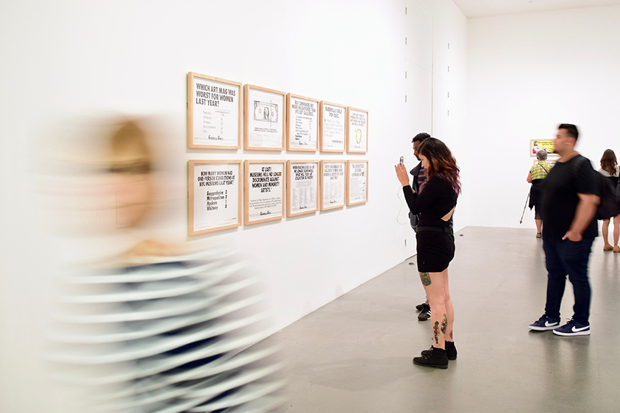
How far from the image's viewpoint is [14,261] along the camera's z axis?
2.08 meters

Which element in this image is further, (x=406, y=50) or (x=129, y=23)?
(x=406, y=50)

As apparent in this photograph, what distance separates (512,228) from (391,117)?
5669 millimetres

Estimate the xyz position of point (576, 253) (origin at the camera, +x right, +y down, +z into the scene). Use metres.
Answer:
(1.95, 0.34, 3.69)

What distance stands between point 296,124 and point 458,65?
23.1 feet

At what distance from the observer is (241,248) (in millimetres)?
3498

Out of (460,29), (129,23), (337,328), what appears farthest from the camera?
(460,29)

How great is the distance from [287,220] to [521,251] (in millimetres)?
4985

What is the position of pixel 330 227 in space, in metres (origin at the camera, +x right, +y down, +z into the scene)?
(0.20, 0.20, 4.78)

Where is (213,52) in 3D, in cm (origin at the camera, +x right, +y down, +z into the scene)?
(-61, -98, 321)

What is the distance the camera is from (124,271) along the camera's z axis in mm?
854

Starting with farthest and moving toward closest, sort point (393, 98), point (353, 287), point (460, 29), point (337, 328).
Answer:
point (460, 29), point (393, 98), point (353, 287), point (337, 328)

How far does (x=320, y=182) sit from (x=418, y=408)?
2289 mm

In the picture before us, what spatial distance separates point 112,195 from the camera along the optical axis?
2.88 ft

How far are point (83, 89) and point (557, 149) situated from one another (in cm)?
325

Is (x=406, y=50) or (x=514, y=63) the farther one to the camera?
(x=514, y=63)

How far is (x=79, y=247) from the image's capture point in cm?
229

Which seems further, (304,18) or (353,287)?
(353,287)

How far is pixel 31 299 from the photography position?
2.14 metres

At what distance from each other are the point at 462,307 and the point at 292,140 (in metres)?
2.21

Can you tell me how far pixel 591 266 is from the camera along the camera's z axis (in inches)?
253

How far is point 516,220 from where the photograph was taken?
10703 millimetres

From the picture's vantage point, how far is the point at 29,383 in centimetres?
209
